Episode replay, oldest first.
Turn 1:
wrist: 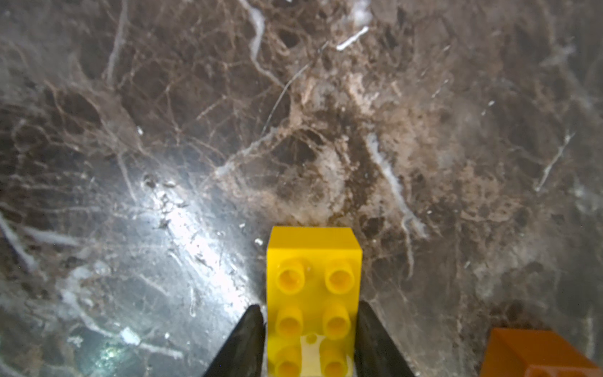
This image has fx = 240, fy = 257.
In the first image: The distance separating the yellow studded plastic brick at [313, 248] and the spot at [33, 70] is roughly 112 mm.
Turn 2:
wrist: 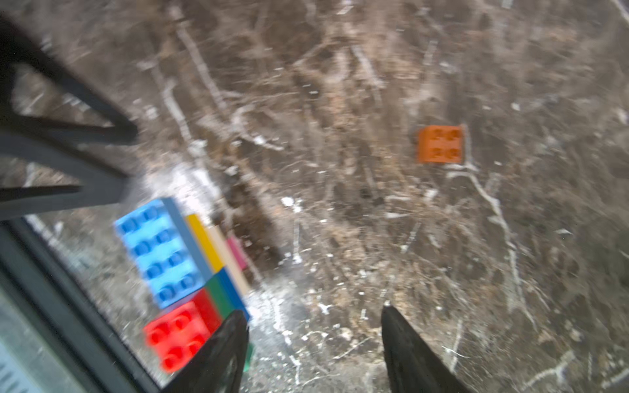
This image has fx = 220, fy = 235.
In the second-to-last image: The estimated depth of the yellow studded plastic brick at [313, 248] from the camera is 82 mm.
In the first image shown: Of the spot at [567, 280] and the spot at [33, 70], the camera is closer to the spot at [33, 70].
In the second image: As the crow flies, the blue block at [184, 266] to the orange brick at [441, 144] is 233 mm.
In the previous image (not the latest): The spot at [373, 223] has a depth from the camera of 99 mm.
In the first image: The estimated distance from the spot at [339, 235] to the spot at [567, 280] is 109 mm.
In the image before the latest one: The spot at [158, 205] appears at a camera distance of 96 mm.
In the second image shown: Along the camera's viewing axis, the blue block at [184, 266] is 148 mm out.
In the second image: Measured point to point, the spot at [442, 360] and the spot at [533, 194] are 193 mm apart.
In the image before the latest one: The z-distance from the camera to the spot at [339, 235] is 92 mm.
